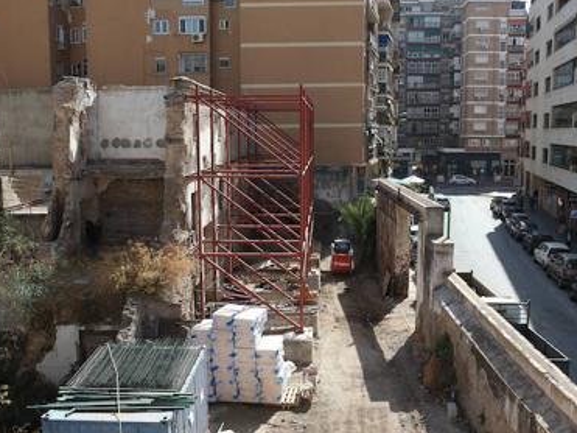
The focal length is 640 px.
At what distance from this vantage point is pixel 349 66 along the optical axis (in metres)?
35.8

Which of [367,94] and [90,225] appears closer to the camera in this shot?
[90,225]

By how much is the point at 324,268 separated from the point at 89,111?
1269 cm

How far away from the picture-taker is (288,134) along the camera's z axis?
35.8m

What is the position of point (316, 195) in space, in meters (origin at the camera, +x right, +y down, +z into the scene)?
(1.62, -1.20, 36.39)

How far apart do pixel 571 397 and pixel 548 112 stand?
3843 cm

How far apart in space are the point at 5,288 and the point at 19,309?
0.68 metres

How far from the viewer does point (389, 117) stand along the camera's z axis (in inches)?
2019

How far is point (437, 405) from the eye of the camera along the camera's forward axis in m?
15.2

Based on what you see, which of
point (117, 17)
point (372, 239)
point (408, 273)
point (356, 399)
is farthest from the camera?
point (117, 17)

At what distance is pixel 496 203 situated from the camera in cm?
4729

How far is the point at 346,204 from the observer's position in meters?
32.9

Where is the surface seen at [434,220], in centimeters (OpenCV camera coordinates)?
(439, 12, 1892)

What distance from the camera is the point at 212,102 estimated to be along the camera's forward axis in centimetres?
1990

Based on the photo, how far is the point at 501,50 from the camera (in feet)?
239

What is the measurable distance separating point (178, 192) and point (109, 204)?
382 cm

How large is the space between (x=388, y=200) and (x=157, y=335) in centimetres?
1272

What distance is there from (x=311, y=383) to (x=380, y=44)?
36.8 m

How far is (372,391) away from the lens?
53.0 ft

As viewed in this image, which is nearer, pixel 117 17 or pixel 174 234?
pixel 174 234

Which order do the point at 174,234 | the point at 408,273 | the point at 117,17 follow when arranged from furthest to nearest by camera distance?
the point at 117,17 → the point at 408,273 → the point at 174,234

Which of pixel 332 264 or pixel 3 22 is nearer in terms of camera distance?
pixel 332 264

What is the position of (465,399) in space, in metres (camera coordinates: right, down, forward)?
(4.03, 4.15, 14.33)
